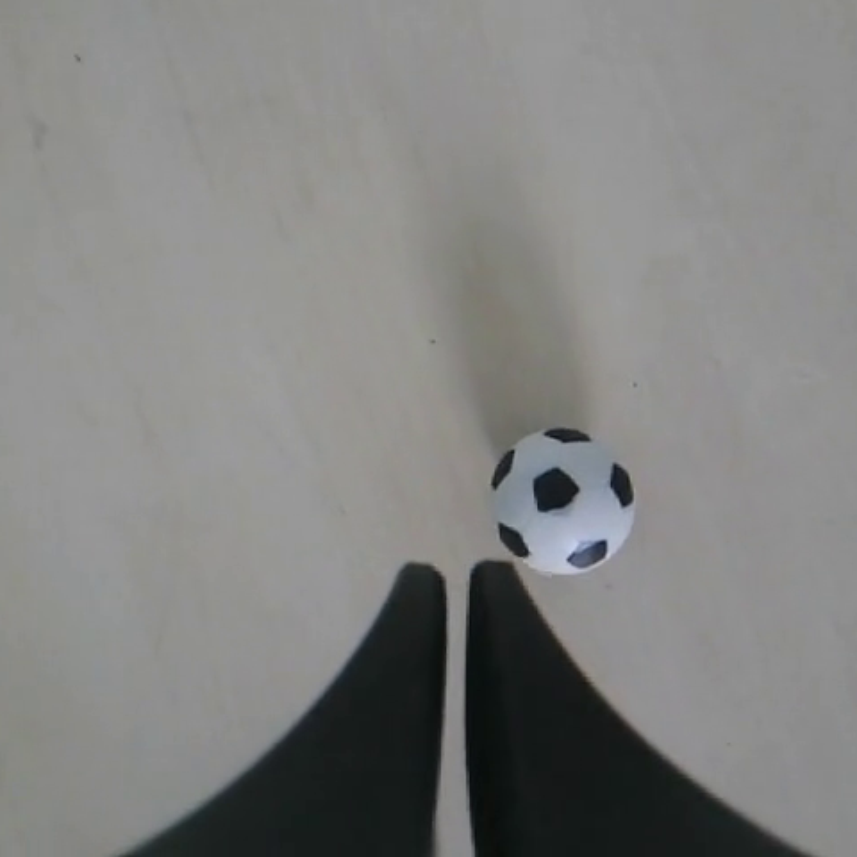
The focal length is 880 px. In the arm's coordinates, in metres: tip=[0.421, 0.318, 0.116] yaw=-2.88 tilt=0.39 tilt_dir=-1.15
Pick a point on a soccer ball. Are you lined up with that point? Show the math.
Soccer ball: pixel (563, 491)
Spot straight below the gripper: (478, 527)
Gap right in the image ~ 0.020 m
Gap up in the image ~ 0.012 m
Image right, in the arm's axes = (cos(yaw), sin(yaw)) = (cos(-2.88), sin(-2.88)) = (-0.966, -0.259)
Image up, in the arm's axes = (-sin(yaw), cos(yaw)) = (0.259, -0.966)
Move = gap right * image right + gap up * image up = 0.020 * (-0.966, -0.259) + 0.012 * (0.259, -0.966) = (-0.016, -0.017) m
Target = tip + move = (0.421, 0.318) + (-0.016, -0.017) = (0.405, 0.301) m
Length of the move = sqrt((-0.016)**2 + (-0.017)**2) = 0.023 m
Lined up (within 0.02 m)? 0.023 >= 0.02, so no
